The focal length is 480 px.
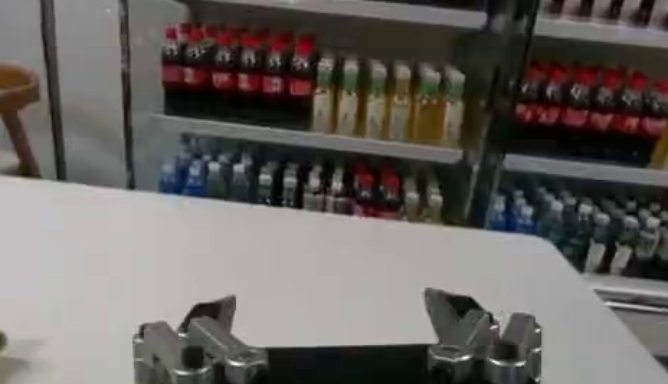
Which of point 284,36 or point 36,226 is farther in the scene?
point 284,36

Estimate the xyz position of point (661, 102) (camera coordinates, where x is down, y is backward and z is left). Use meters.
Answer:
(-0.239, -1.295, -0.878)

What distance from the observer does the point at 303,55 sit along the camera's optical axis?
51.36 inches

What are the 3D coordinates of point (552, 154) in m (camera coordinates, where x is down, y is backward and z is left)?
(-0.103, -1.335, -0.604)

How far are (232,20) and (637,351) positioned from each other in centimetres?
147.4

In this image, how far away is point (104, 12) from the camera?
1.821 metres

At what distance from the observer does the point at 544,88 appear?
4.264 ft

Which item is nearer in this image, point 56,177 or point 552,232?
point 552,232

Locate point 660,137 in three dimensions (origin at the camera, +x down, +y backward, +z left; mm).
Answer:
(-149, -1319, -892)

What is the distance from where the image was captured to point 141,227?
0.553 meters

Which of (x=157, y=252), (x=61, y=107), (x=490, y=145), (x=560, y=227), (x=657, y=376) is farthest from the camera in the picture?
(x=61, y=107)

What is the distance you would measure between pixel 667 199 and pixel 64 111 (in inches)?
89.26

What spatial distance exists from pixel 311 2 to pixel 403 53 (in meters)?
0.472

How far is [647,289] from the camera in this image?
1.369 m

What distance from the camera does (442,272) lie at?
0.530 metres

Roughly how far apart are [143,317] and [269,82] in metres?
0.999

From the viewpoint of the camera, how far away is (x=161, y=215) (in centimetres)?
58.9

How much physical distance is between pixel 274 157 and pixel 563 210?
0.894 meters

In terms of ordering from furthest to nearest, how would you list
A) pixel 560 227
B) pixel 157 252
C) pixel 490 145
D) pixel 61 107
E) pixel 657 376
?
1. pixel 61 107
2. pixel 560 227
3. pixel 490 145
4. pixel 157 252
5. pixel 657 376

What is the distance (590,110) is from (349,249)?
1045 millimetres

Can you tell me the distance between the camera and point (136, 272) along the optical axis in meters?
0.461

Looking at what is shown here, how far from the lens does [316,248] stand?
0.554m

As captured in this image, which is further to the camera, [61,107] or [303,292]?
[61,107]
